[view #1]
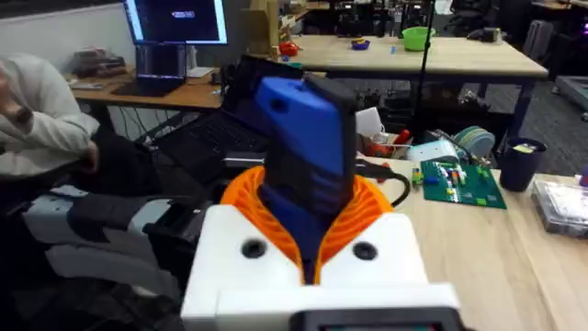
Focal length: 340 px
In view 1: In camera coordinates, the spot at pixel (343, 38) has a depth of 2.67 m.
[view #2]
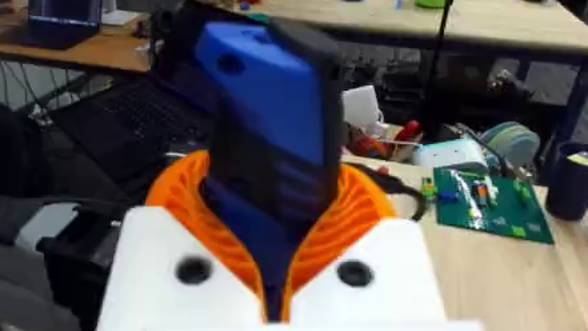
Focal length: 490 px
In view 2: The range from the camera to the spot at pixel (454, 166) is 0.94 m.
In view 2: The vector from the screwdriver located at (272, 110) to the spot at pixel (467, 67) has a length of 2.50 m.
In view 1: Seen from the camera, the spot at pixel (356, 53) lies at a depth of 2.24 m.
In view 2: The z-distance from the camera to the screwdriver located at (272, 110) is 0.15 m.
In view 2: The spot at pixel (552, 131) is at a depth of 2.09 m.
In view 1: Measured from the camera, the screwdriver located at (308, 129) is 0.15 m away.
